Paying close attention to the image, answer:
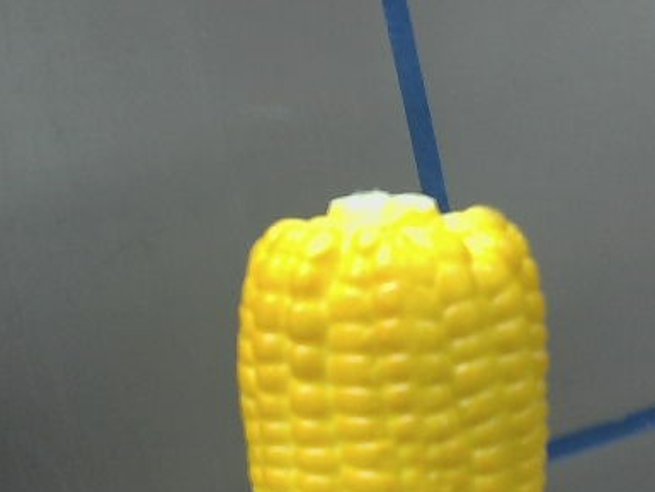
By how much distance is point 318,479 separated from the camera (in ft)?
0.390

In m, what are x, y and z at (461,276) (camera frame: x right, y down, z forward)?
(0.019, 0.004, 0.113)

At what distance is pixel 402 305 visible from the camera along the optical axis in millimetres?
110

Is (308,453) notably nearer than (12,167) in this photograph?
Yes

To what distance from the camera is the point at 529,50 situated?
313 millimetres

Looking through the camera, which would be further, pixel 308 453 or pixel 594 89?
pixel 594 89

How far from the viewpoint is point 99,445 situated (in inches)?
10.95

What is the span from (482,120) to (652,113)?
7.5cm

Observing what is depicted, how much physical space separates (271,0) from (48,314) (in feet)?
0.448

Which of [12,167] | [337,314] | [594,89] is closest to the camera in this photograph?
[337,314]

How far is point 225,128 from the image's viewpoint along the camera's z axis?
286mm

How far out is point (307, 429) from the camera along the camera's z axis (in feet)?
0.386

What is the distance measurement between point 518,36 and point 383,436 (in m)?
0.235

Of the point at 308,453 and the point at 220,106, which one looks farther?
the point at 220,106

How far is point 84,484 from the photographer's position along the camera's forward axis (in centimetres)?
27.7

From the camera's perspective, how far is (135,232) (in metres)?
0.279

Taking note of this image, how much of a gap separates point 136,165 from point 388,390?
0.623 ft

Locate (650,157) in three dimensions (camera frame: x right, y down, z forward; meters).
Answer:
(0.133, -0.036, 0.327)

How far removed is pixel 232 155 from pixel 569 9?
0.146m

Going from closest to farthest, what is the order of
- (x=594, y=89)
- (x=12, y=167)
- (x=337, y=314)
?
(x=337, y=314) → (x=12, y=167) → (x=594, y=89)

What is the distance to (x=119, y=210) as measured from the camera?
0.278m

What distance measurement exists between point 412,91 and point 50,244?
0.471 ft

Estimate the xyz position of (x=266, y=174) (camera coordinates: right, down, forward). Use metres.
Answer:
(-0.022, -0.026, 0.290)
